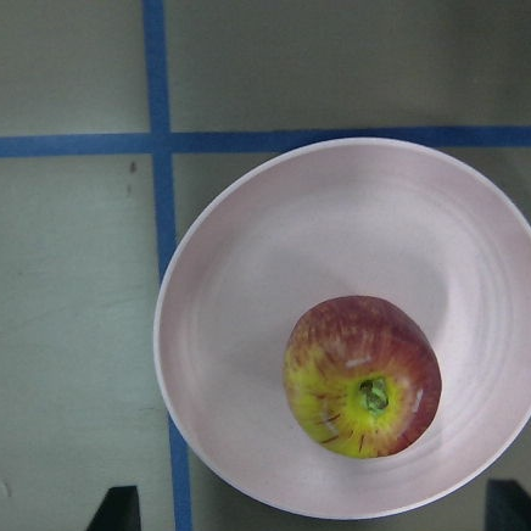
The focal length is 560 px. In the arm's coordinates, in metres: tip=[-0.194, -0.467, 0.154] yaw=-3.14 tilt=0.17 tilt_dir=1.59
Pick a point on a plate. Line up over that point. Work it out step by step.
Plate: at (391, 219)
Where the gripper would land: (292, 376)
Gap right in the image ≈ 0.052 m
Gap up in the image ≈ 0.058 m
Image right, in the arm's axes = (cos(yaw), sin(yaw)) = (cos(-3.14), sin(-3.14)) = (-1.000, -0.002)
Image up, in the arm's axes = (-sin(yaw), cos(yaw)) = (0.002, -1.000)
Move = gap right · image right + gap up · image up = 0.052 · (-1.000, -0.002) + 0.058 · (0.002, -1.000) = (-0.052, -0.058) m
Goal = tip + move = (-0.194, -0.467) + (-0.052, -0.058) = (-0.246, -0.525) m
Distance to move = √((-0.052)² + (-0.058)²) = 0.078 m
Lined up before the move (within 0.02 m)? 0.078 ≥ 0.02, so no
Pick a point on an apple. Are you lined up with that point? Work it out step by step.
Apple: at (362, 376)
Where the gripper would land: (292, 376)
Gap right in the image ≈ 0.028 m
Gap up in the image ≈ 0.003 m
Image right, in the arm's axes = (cos(yaw), sin(yaw)) = (cos(-3.14), sin(-3.14)) = (-1.000, -0.002)
Image up, in the arm's axes = (-sin(yaw), cos(yaw)) = (0.002, -1.000)
Move = gap right · image right + gap up · image up = 0.028 · (-1.000, -0.002) + 0.003 · (0.002, -1.000) = (-0.028, -0.003) m
Goal = tip + move = (-0.194, -0.467) + (-0.028, -0.003) = (-0.222, -0.470) m
Distance to move = √((-0.028)² + (-0.003)²) = 0.028 m
Lined up (within 0.02 m)? 0.028 ≥ 0.02, so no
